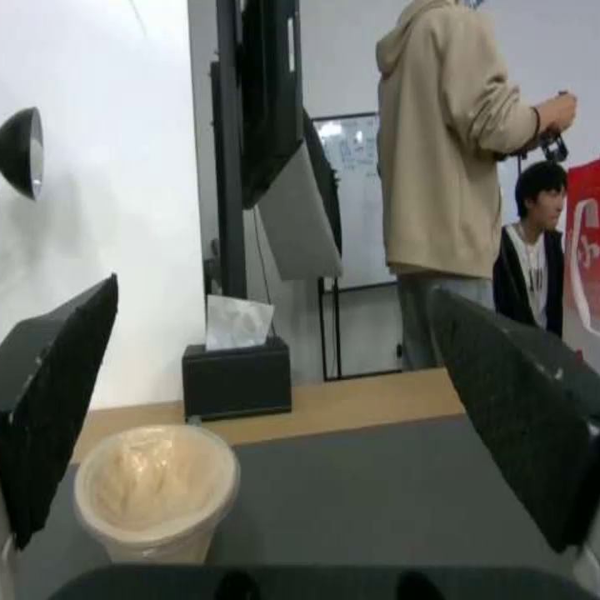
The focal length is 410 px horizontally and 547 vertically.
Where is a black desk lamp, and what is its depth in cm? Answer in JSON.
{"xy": [9, 148], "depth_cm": 68.0}
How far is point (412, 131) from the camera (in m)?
1.335
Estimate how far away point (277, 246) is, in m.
2.236
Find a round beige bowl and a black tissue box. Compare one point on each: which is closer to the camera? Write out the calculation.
Round beige bowl: pixel (157, 488), depth ≈ 45.5 cm
Black tissue box: pixel (240, 382), depth ≈ 73.7 cm
Comparison: 45.5 < 73.7
Closer: round beige bowl
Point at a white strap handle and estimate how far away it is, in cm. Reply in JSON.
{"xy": [587, 205], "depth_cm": 51.5}
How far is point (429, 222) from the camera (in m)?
1.308
